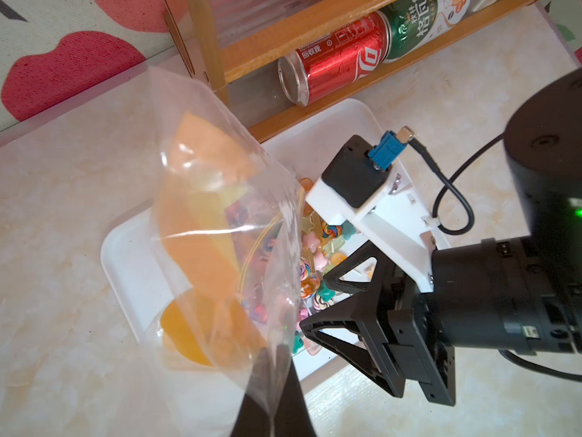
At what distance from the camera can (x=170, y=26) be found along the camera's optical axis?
299 mm

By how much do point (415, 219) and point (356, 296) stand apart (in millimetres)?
63

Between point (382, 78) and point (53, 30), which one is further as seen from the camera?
point (382, 78)

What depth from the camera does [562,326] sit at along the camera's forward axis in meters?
0.128

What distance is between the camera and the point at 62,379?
268 mm

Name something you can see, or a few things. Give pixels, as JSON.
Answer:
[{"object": "bag", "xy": [216, 213]}]

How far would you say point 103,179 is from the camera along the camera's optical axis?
0.295 m

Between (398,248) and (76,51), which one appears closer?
(398,248)

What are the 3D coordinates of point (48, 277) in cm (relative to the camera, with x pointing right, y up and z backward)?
(-29.2, -6.6, -27.6)

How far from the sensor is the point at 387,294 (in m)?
0.172

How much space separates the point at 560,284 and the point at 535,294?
0.037 ft

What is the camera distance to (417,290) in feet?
0.534

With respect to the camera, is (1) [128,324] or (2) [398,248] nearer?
(2) [398,248]

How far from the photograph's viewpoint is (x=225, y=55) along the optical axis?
16.5 cm

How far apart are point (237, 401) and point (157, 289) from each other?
0.509ft

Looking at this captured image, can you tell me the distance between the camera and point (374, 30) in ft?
0.909

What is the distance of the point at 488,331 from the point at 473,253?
0.040 metres

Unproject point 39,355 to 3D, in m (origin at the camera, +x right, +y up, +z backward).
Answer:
(-0.293, -0.150, -0.267)
